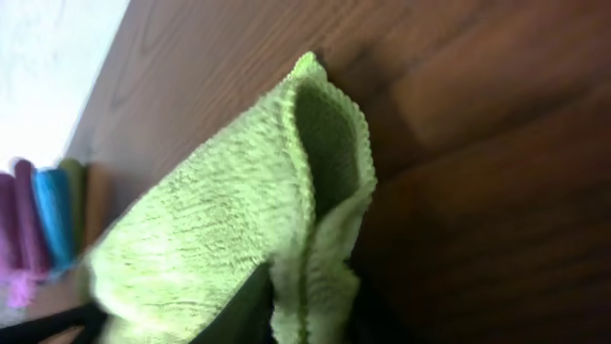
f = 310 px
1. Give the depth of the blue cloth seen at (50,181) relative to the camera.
359 millimeters
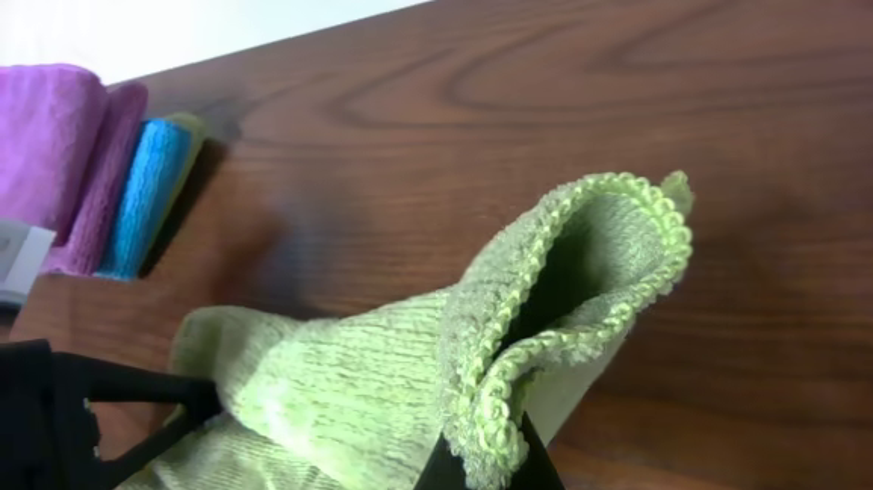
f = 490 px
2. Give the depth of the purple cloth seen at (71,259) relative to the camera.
316 millimeters
